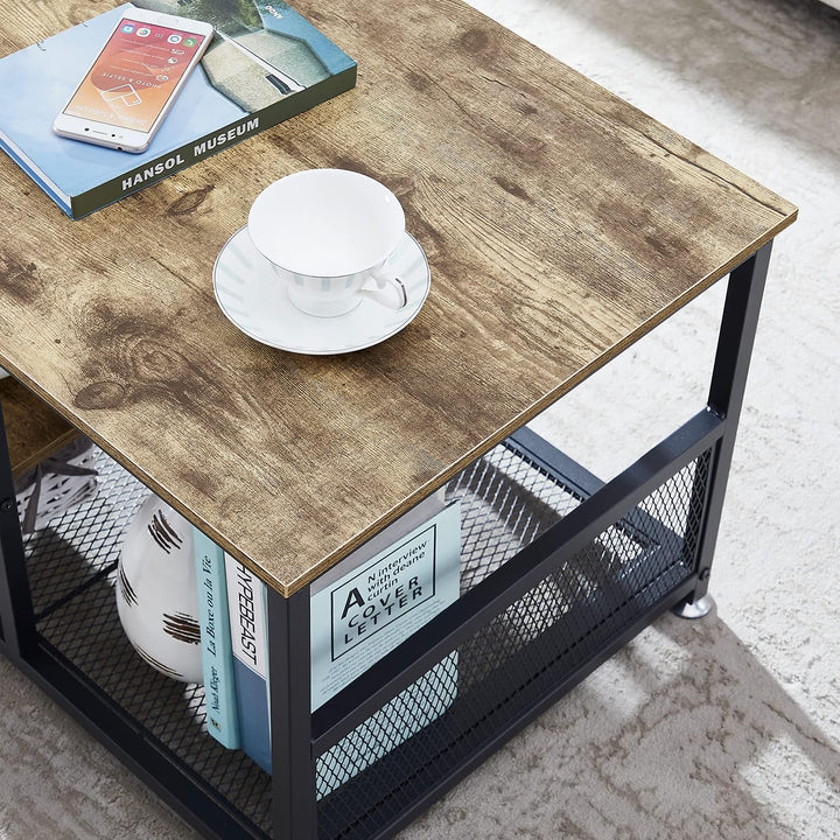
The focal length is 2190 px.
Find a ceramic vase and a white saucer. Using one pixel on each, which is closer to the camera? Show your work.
Ceramic vase: pixel (160, 590), depth ~ 177.9 cm
White saucer: pixel (300, 328), depth ~ 154.8 cm
Comparison: 154.8 < 177.9
Closer to the camera: white saucer
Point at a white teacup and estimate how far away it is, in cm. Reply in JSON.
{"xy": [330, 239], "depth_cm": 159.3}
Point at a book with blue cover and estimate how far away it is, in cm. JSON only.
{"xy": [216, 642], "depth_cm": 169.1}
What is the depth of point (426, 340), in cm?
156.2
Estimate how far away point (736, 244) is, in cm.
163.7
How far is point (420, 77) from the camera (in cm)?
176.1
